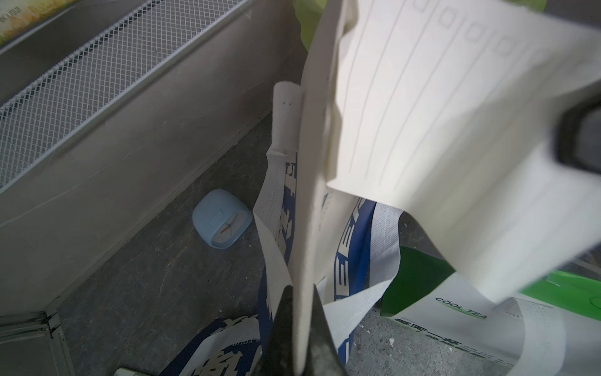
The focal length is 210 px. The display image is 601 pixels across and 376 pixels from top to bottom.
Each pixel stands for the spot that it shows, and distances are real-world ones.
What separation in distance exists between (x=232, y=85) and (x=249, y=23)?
12.0cm

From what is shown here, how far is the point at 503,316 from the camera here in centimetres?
18.1

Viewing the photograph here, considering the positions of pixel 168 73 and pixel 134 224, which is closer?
pixel 168 73

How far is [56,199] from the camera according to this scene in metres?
0.372

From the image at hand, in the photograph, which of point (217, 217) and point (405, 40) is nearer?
point (405, 40)

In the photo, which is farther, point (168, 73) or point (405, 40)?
point (168, 73)

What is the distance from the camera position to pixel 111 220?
0.472m

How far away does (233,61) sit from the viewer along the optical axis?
1.455 feet

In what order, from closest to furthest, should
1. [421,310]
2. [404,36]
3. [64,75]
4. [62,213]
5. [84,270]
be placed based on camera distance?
[404,36]
[421,310]
[64,75]
[62,213]
[84,270]

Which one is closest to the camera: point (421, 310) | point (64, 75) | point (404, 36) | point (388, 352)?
point (404, 36)

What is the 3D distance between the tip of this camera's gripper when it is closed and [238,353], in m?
0.230

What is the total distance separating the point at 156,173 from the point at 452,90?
55.8cm

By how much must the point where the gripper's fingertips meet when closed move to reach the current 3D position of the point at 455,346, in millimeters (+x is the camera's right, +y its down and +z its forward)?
(225, 175, 209)

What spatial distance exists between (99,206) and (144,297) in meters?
0.200

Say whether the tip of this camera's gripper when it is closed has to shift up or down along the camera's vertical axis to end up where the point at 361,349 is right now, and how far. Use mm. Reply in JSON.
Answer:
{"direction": "down", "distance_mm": 221}

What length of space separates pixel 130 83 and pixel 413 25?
309 mm

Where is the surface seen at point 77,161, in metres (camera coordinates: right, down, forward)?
(-0.382, -0.029, 0.360)

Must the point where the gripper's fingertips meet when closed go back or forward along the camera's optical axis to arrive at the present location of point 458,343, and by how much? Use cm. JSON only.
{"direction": "forward", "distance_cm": 19.0}

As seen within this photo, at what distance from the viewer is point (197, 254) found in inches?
18.07

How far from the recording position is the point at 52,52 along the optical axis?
266mm

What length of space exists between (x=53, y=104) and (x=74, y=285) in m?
0.440

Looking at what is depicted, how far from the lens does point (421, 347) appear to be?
348 mm

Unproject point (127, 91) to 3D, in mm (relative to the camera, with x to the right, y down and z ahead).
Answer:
(-202, -97, 246)

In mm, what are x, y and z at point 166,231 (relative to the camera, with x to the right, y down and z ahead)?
(-310, 112, 490)

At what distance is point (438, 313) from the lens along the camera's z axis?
226 millimetres

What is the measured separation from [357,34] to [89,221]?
60.5 cm

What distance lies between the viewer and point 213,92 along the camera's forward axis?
1.496 ft
